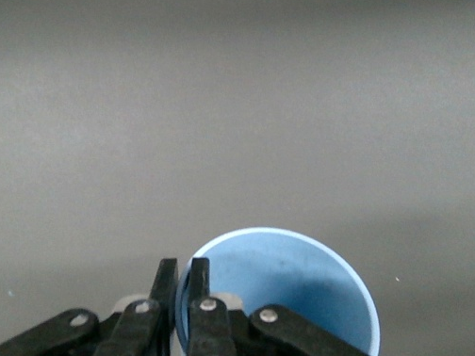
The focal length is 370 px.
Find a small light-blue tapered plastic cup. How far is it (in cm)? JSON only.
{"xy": [267, 266], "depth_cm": 17.8}
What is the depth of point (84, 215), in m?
0.42
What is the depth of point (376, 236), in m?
0.41
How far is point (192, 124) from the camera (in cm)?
41.3
